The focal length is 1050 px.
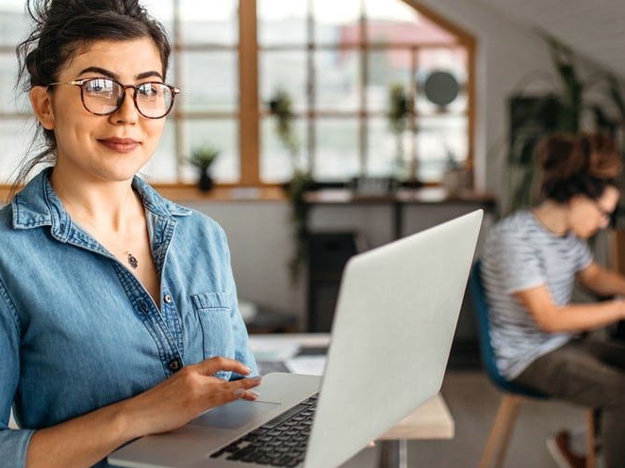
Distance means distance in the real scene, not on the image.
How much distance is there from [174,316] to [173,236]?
0.36ft

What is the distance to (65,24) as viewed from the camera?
1.21 m

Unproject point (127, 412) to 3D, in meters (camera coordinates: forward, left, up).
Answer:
(1.12, 0.20, -0.19)

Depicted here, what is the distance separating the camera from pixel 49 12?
4.01 ft

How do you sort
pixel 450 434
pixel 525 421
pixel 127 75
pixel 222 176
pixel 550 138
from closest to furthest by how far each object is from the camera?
pixel 127 75 → pixel 450 434 → pixel 550 138 → pixel 525 421 → pixel 222 176

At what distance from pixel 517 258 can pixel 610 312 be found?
0.34 meters

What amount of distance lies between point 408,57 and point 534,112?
0.97 metres

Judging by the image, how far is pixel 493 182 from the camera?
18.7 feet

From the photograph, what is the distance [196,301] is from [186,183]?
4129 millimetres

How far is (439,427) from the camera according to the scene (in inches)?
88.9

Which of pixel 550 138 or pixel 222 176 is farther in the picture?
pixel 222 176

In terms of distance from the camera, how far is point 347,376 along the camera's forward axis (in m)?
1.01

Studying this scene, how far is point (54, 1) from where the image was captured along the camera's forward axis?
1.22 metres

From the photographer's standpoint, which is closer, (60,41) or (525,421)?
(60,41)

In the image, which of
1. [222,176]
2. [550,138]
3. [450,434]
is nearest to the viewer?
[450,434]

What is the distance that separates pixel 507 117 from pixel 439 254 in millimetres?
4632

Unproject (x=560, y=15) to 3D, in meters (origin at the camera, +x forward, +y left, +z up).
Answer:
(4.68, -1.10, 0.97)

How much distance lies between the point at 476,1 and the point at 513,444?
8.28ft

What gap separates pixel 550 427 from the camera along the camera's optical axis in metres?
4.42

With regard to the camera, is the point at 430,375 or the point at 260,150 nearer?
the point at 430,375

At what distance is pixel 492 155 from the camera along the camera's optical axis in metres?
5.64

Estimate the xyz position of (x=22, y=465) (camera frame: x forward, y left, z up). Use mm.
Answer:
(1098, 303, -242)

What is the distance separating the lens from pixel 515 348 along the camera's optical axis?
3.41 metres
